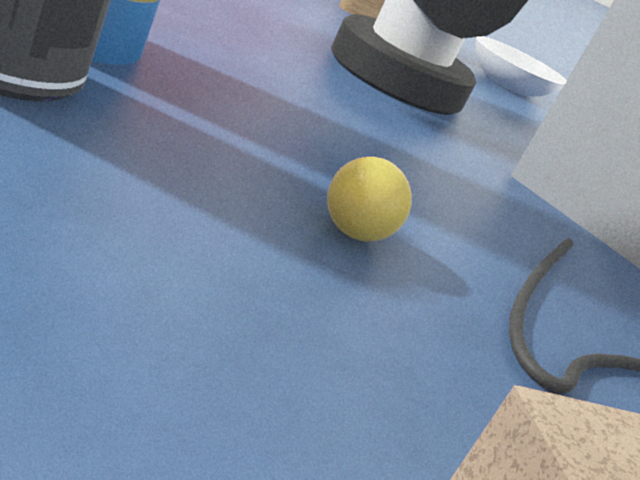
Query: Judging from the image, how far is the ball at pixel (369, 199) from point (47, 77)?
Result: 16.5 cm
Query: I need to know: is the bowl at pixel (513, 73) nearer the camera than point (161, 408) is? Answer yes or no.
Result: No
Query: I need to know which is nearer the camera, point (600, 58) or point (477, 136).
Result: Point (600, 58)
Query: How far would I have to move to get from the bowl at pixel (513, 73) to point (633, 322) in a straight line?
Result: 48.5 cm
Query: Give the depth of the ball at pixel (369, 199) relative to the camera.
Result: 39.2 cm
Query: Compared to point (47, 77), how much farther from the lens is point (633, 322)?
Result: 9.4 cm
